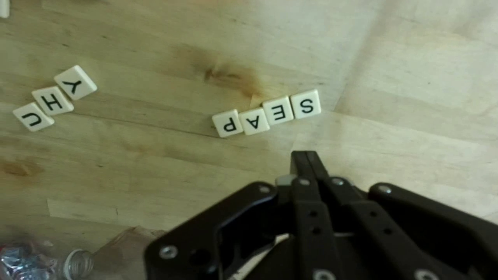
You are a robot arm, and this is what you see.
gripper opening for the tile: 0.7 inches
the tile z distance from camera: 8.1 inches
